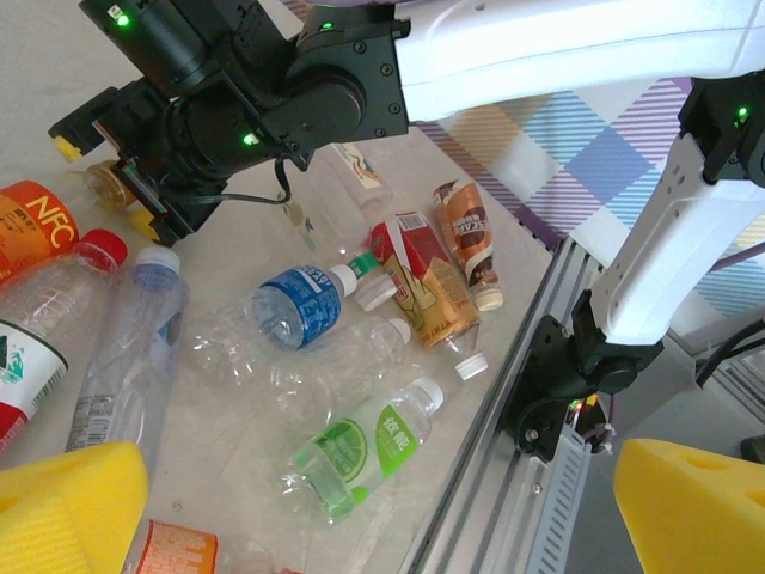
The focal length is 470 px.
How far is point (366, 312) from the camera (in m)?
0.486
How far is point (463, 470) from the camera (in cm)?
44.5
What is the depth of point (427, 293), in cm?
46.8
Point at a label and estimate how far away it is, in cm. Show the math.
Position in the image: (308, 287)
Endpoints: (288, 270), (326, 330)
Span in the image = sqrt((326 - 288)^2 + (330 - 270)^2) = 71 px
Physical span ≈ 5.9 cm
Depth = focal length * physical span / span in the image = 470 * 5.9 / 71 = 39.1 cm
